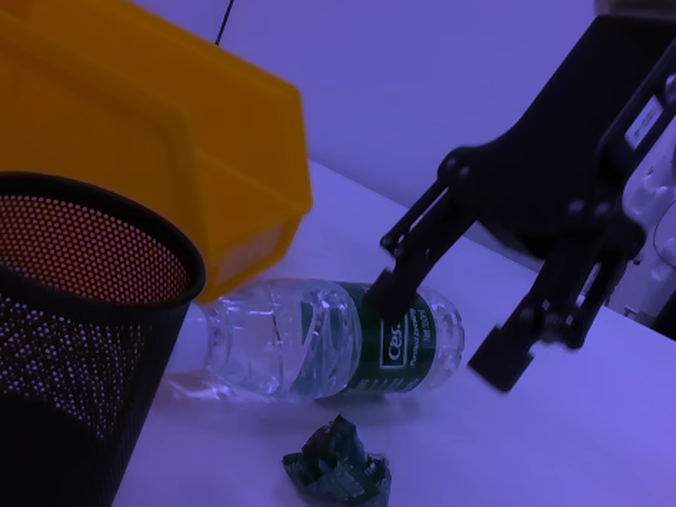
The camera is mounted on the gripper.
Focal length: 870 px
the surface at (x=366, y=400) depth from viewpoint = 47 centimetres
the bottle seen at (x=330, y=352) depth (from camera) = 42 centimetres
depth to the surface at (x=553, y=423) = 54 centimetres
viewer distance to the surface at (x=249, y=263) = 49 centimetres
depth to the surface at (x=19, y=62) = 41 centimetres
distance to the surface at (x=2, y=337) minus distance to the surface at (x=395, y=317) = -14 centimetres
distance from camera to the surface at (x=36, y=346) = 25 centimetres
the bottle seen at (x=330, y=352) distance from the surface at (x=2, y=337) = 19 centimetres
